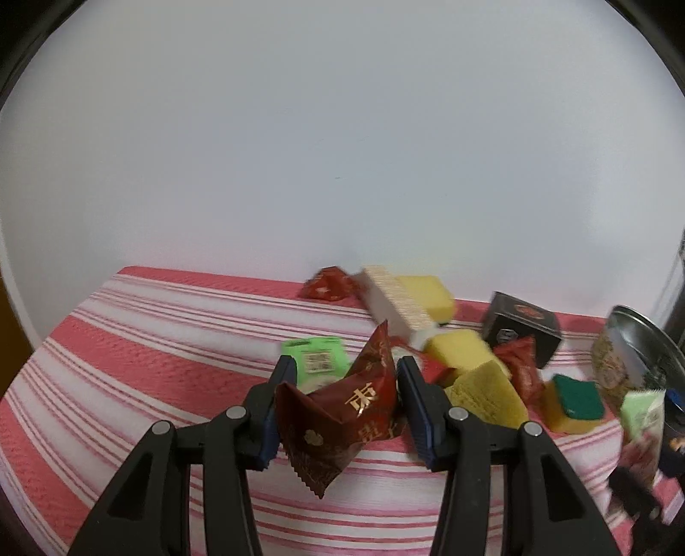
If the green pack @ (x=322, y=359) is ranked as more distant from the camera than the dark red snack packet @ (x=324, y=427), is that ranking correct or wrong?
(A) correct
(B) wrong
(A)
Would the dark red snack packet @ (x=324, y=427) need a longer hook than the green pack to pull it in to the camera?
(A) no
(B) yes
(A)
